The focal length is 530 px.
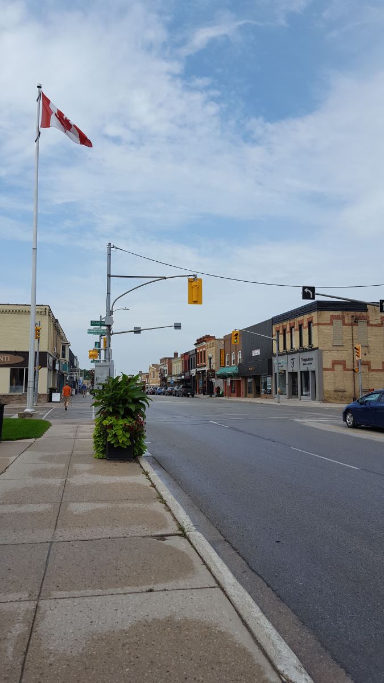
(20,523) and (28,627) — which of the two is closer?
(28,627)

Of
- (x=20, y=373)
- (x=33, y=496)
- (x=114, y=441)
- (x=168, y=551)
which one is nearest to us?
(x=168, y=551)

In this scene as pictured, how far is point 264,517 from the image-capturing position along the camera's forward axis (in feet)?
22.0

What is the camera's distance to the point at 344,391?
1704 inches

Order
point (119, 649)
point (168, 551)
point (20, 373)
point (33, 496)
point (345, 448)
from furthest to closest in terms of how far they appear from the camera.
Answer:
1. point (20, 373)
2. point (345, 448)
3. point (33, 496)
4. point (168, 551)
5. point (119, 649)

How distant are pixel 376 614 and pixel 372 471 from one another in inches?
249

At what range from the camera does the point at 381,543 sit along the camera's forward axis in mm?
5633

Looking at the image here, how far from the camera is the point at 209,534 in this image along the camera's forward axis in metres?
6.06

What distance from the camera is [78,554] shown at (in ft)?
16.2

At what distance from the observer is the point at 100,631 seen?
3.44 meters

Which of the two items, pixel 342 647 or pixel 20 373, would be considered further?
pixel 20 373

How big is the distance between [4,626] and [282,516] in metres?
4.06

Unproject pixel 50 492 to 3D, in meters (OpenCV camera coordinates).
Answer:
(-2.00, 2.14, 7.45)

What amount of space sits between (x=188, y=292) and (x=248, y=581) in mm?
19217

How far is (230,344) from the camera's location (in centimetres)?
6950

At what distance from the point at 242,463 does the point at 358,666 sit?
24.7ft

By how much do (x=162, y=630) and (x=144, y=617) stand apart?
22 cm

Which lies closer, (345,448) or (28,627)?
(28,627)

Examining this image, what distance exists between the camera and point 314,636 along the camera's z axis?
12.1ft

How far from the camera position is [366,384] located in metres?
43.6

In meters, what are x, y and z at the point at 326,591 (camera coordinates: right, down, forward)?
(1.14, 2.11, 4.45)

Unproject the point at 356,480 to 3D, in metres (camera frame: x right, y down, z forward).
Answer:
(2.86, 2.40, 9.10)

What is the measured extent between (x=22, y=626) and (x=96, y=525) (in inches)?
94.8
